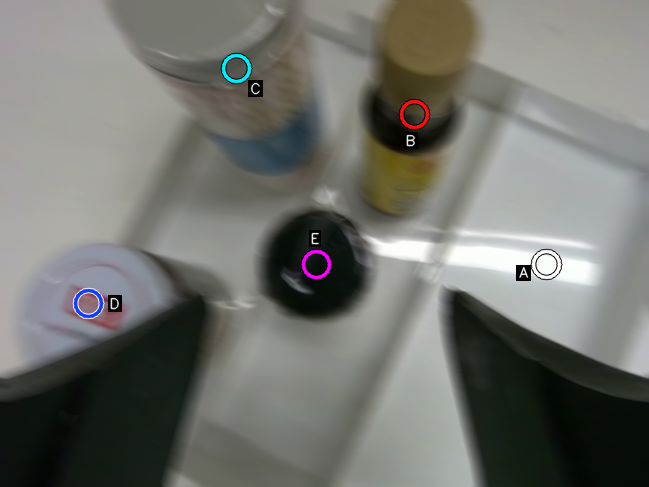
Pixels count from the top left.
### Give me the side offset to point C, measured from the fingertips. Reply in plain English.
Maybe 0.027 metres left.

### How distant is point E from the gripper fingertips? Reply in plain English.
0.017 metres.

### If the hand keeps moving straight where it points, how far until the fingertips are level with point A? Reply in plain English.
It's 0.077 metres.

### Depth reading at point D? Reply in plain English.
The depth is 0.174 metres.

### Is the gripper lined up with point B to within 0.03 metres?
No

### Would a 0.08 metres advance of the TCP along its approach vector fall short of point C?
No

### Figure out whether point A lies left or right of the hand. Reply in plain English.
Right.

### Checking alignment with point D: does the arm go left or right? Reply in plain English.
For point D, it's left.

